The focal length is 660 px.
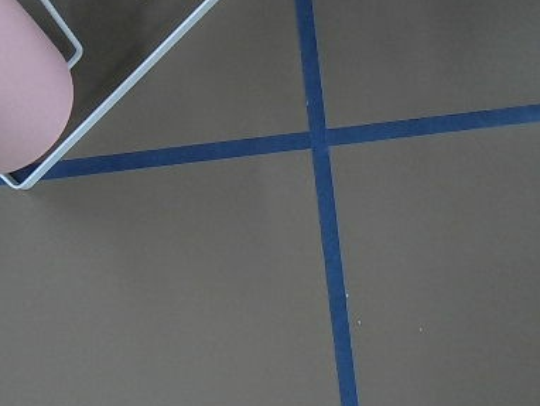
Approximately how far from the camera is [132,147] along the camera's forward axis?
37.3 cm

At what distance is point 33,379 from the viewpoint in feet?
1.210

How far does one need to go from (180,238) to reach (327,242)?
0.275ft

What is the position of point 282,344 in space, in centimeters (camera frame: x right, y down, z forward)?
(0.7, 8.1, 37.3)

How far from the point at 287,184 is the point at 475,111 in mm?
115

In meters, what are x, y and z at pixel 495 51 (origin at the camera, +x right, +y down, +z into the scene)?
(0.128, -0.086, 0.380)

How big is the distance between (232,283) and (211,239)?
28 millimetres

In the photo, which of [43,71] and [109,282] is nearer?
[43,71]

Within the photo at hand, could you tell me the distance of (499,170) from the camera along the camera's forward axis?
37.9 centimetres

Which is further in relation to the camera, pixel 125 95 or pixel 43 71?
pixel 125 95

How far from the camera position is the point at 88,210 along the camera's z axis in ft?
1.219

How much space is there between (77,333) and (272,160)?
0.149 metres

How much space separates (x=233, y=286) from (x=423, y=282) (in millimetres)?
108

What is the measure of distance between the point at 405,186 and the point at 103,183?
6.75 inches

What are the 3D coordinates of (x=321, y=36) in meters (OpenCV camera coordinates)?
(0.029, -0.095, 0.378)

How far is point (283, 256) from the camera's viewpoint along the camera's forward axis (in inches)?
14.74

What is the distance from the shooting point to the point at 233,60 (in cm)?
37.6

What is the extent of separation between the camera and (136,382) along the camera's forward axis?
37.1 centimetres

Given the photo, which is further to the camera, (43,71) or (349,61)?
(349,61)

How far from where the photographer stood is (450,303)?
14.83 inches

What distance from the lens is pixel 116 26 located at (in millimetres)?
374
